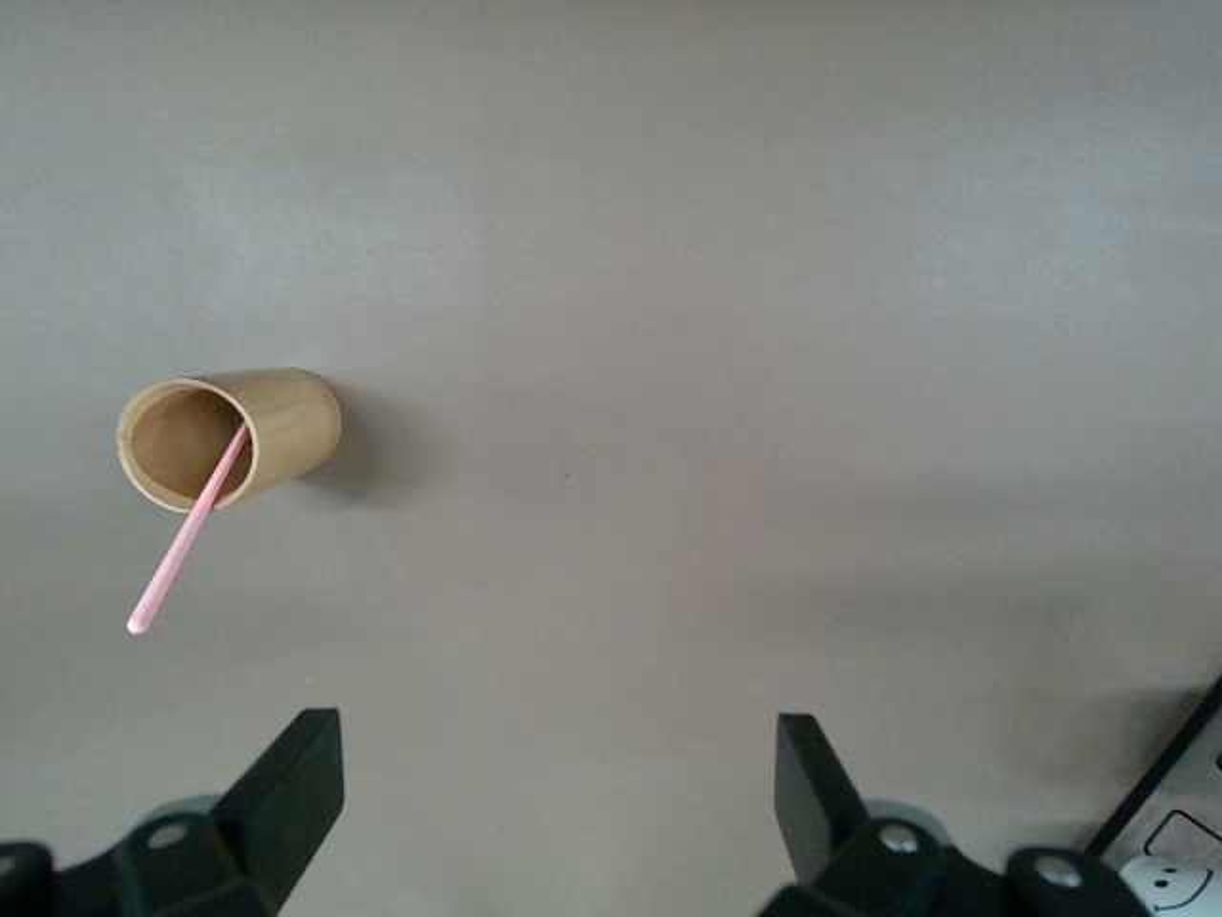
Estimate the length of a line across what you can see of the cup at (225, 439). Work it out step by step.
True size ≈ 14.0 cm
Opposite edges: (118, 452), (340, 427)
Apparent size = sqrt((340 - 118)^2 + (452 - 427)^2) = 223 px
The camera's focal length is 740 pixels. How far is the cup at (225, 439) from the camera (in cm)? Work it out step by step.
Depth = focal length * true size / apparent size = 740 * 14.0 / 223 = 46.5 cm
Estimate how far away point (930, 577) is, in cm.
55.6
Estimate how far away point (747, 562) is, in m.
0.558
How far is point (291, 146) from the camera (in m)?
0.508
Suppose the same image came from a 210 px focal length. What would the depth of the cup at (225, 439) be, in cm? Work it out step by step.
Depth = focal length * true size / apparent size = 210 * 14.0 / 223 = 13.2 cm
